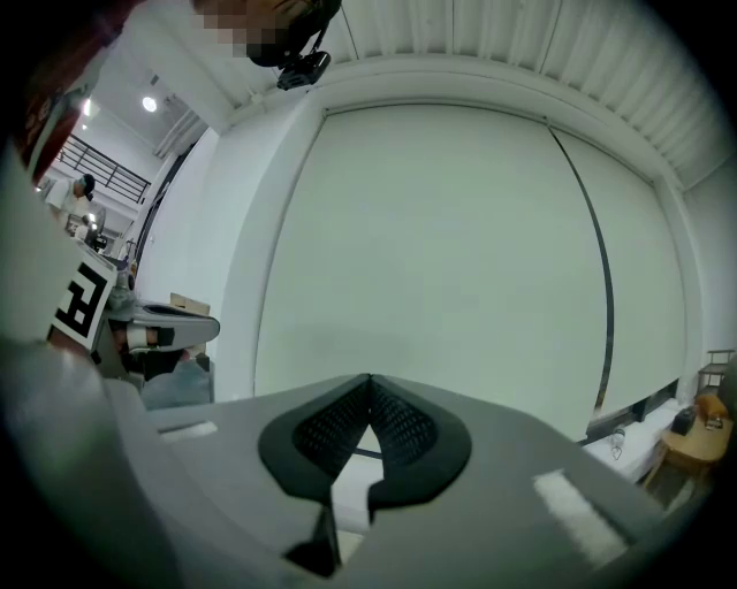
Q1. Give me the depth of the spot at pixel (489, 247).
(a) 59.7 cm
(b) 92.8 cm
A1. a

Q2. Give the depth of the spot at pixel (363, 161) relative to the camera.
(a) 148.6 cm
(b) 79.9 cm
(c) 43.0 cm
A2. b

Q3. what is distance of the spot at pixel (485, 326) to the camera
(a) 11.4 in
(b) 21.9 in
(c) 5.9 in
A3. b

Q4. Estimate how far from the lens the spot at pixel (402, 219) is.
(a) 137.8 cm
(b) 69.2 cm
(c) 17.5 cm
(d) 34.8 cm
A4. b

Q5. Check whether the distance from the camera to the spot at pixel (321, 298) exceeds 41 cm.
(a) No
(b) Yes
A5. b

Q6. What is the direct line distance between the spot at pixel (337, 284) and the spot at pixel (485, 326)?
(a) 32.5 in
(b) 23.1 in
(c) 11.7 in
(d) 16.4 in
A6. b

